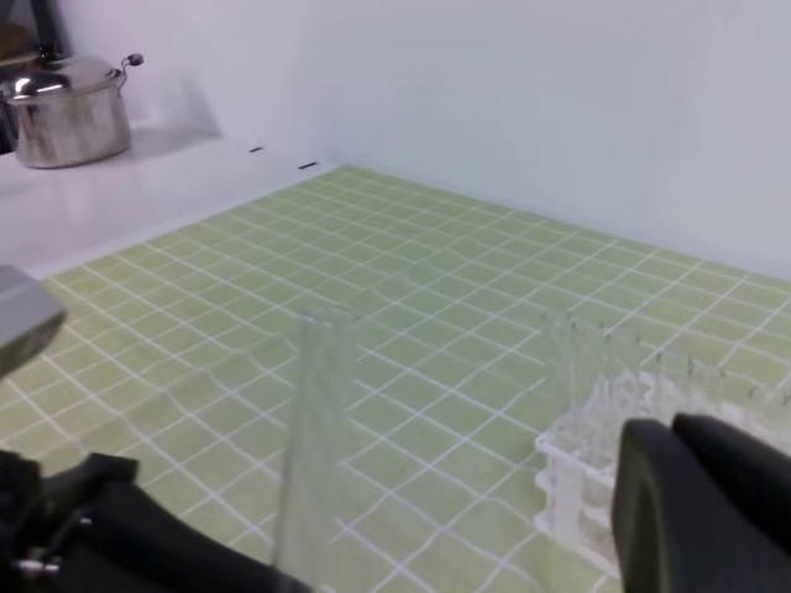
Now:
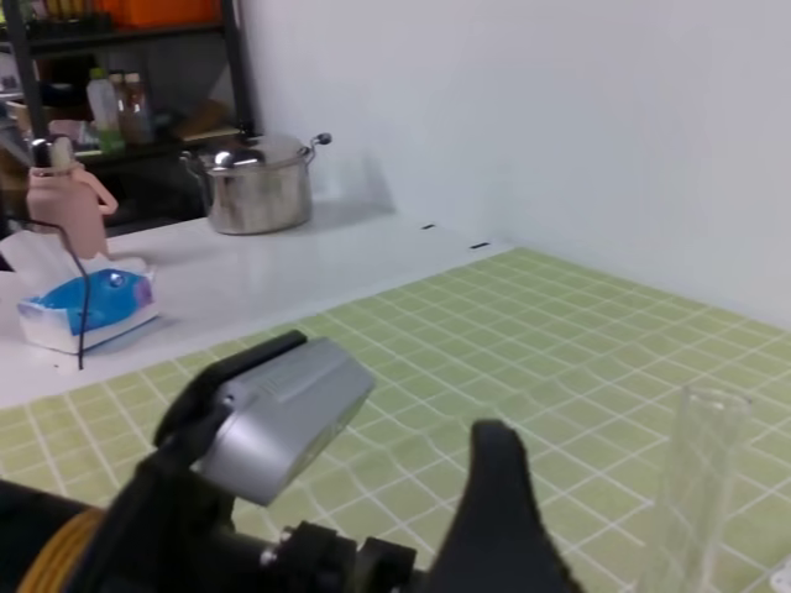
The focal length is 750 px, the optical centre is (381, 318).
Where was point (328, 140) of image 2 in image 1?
[139, 60]
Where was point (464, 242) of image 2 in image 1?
[292, 163]
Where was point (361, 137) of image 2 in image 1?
[177, 57]
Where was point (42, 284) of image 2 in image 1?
out of view
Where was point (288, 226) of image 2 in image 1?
[105, 156]
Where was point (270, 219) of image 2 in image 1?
[83, 149]
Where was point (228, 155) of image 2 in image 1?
[28, 81]
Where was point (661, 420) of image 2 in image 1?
[466, 317]
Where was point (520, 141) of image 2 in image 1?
[335, 56]
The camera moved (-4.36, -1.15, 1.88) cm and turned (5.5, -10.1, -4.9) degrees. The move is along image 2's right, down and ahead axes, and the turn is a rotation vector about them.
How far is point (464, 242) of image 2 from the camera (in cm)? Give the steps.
In image 1: (292, 163)
Lens distortion: small
With the camera's turn undone = (292, 163) rotated by (-5.5, 10.1, 4.9) degrees = (435, 236)
Disparity in x = 435 - 464 = -29 px
Pixels from centre = 435 - 381 = 54 px
Depth = (focal length * move right - pixels from centre * move ahead) / disparity = (750 * (-4.36) - 54 * 1.88) / (-29) = (-3270 - 101.52) / (-29) = -3371.52 / (-29) = 116.3 cm
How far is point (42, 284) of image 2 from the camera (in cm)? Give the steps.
In image 1: out of view, so can't triangulate
Estimated depth ~ 94.6 cm
